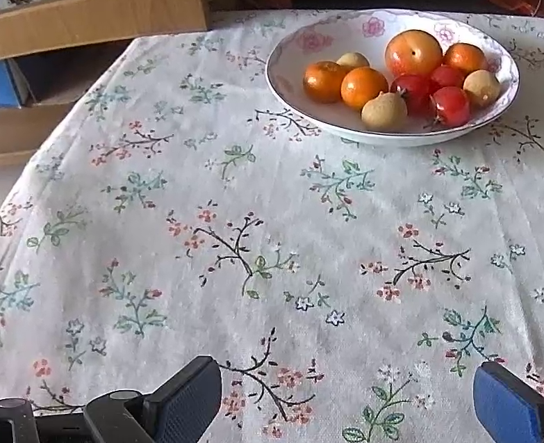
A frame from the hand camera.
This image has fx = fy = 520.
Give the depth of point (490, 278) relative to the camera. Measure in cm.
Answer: 26.3 cm
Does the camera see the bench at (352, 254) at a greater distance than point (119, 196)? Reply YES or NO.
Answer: NO
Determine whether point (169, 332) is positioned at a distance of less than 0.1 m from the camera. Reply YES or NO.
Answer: NO
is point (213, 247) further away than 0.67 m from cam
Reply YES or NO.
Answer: NO
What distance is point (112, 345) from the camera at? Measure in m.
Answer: 0.261 m
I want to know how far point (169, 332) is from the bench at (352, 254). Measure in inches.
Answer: 4.3 in
